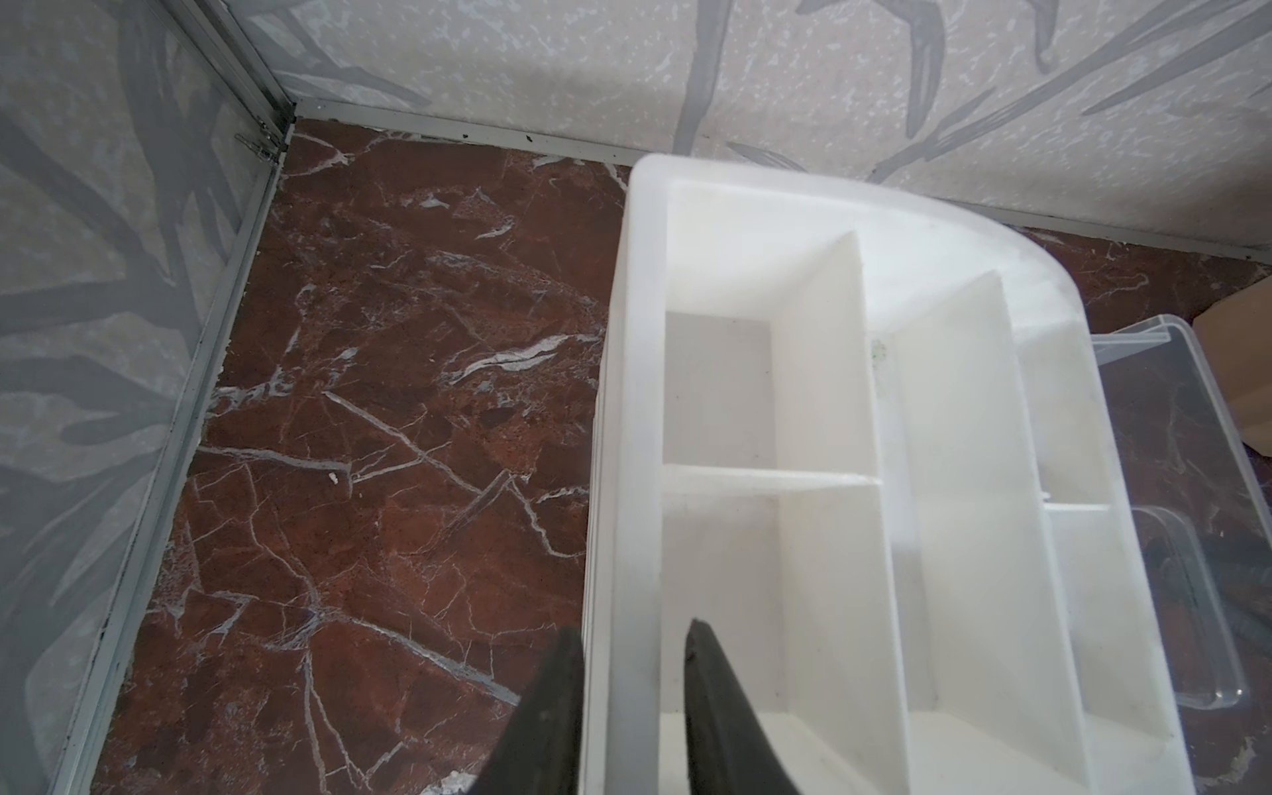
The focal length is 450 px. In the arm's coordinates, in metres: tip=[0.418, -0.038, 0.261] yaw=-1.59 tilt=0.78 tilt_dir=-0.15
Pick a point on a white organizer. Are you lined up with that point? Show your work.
White organizer: pixel (629, 414)
Where the gripper would land if it went straight down: (633, 647)
Error right in the image: about -0.003 m
Error up in the image: about 0.043 m
Image right, in the arm's axes = (cos(yaw), sin(yaw)) = (cos(-1.59), sin(-1.59)) = (-0.019, -1.000)
Image up, in the arm's axes = (-sin(yaw), cos(yaw)) = (1.000, -0.019)
Move = error right * image right + error up * image up = -0.003 * (-0.019, -1.000) + 0.043 * (1.000, -0.019) = (0.043, 0.002) m
New position = tip + move = (0.418, -0.038) + (0.043, 0.002) = (0.461, -0.036) m
Distance to move = sqrt(0.043^2 + 0.002^2) = 0.043 m
Lined up (within 0.02 m)? 0.043 >= 0.02, so no
